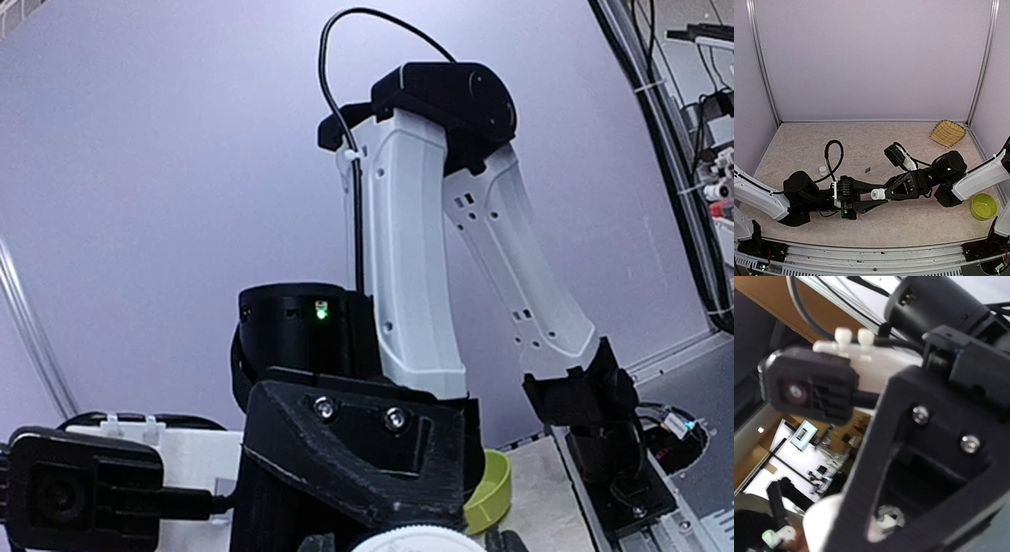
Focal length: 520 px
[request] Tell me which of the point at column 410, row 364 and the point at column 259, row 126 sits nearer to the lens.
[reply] the point at column 410, row 364
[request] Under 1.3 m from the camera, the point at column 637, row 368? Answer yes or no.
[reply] yes
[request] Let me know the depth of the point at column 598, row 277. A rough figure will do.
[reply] 0.64 m
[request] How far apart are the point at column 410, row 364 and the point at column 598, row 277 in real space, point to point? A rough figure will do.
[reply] 0.47 m
